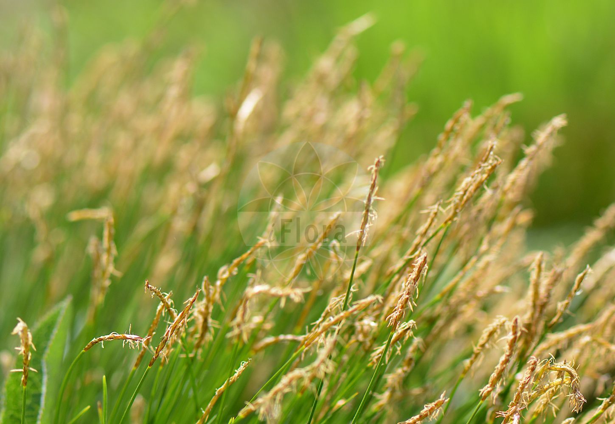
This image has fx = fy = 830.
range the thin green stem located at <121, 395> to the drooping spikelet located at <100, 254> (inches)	2
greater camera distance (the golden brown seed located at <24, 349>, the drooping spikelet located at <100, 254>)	drooping spikelet
